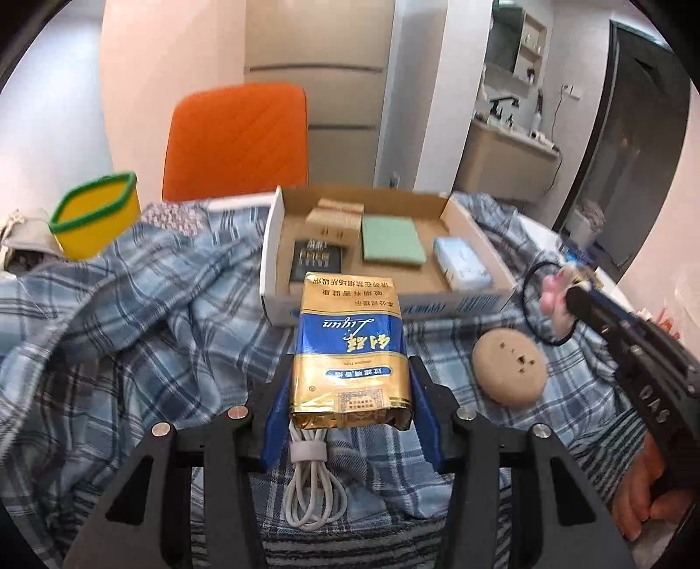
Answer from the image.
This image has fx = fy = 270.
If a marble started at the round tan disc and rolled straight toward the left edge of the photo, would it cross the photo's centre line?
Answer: yes
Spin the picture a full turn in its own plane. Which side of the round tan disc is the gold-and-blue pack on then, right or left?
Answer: left
